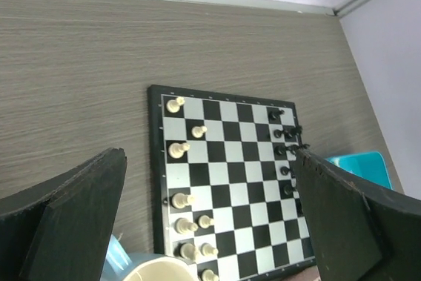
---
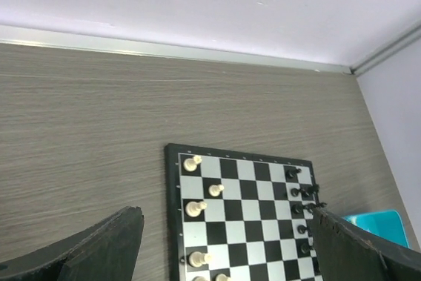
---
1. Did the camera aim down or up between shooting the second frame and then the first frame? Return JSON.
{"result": "down"}
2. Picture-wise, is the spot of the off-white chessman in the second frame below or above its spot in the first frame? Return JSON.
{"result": "below"}
